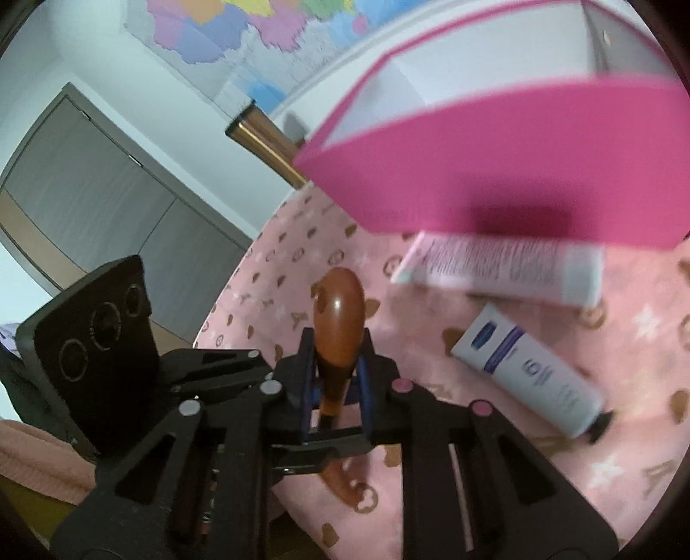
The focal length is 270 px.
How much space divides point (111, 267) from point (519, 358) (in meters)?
0.204

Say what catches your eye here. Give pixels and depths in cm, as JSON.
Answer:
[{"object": "pink-white tube", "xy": [505, 269], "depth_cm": 12.1}]

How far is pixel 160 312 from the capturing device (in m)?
1.171

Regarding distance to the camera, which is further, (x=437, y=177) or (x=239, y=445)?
(x=437, y=177)

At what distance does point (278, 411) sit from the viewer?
6.9cm

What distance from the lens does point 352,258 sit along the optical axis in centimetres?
26.6

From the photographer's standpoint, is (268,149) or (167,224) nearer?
(268,149)

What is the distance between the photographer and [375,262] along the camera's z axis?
23.9 cm

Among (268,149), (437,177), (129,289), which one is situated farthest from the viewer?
(268,149)

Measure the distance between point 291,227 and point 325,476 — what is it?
14.28 inches

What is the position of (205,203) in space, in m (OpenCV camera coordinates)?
(-0.716, -0.366, 1.310)

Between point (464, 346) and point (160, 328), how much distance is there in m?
1.438

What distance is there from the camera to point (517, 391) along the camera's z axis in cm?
9.0

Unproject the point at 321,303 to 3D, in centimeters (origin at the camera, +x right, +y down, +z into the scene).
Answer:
(-0.4, 1.1, 8.9)

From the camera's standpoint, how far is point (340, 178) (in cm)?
19.9

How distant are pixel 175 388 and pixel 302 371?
0.094 m

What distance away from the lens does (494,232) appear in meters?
0.159

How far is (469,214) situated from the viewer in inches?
6.23
